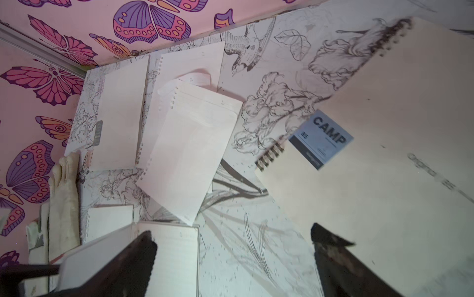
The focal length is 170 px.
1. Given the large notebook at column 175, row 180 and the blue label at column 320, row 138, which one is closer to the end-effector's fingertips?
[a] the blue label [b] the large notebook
a
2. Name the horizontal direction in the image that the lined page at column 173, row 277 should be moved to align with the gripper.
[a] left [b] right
b
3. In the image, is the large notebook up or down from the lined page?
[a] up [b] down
a
